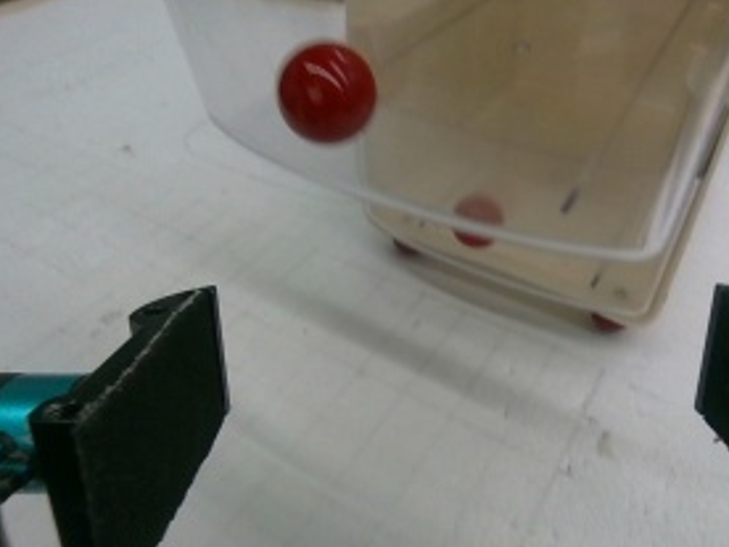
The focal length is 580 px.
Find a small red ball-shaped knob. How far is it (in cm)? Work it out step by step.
Location: (326, 85)
Edges: (278, 92), (376, 92)
Size in pixels = 376 − 278 = 98 px
True size ≈ 1.7 cm
Distance from the camera = focal length × true size ÷ size in pixels = 580 × 1.7 ÷ 98 = 10.1 cm
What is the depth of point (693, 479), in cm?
18.1
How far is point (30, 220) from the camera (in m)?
0.289
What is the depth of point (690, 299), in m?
0.239
